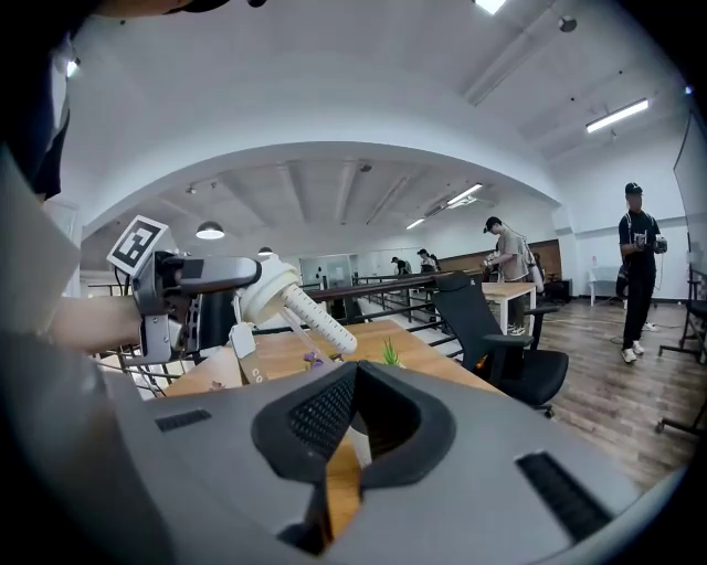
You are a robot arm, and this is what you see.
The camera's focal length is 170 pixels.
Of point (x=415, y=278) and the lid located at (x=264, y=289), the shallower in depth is the lid located at (x=264, y=289).
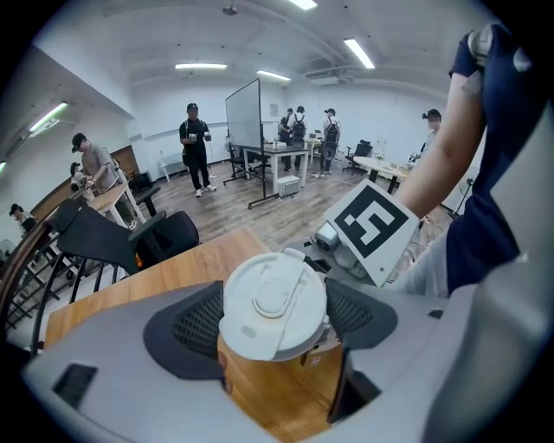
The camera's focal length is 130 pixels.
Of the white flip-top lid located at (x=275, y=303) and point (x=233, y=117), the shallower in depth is the white flip-top lid located at (x=275, y=303).
